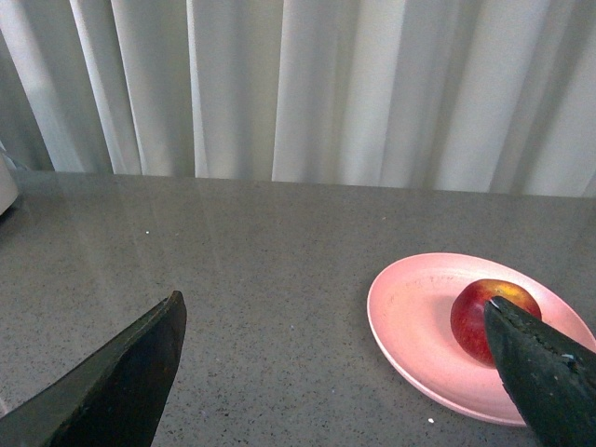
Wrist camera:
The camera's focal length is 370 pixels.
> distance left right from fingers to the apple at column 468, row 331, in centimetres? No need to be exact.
right 16 cm
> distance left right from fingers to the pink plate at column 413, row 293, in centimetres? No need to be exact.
right 13 cm
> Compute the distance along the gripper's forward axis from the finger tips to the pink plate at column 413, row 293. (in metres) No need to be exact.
0.28 m
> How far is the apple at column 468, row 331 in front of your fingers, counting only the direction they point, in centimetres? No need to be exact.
18 cm
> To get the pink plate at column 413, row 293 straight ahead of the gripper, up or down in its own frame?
down
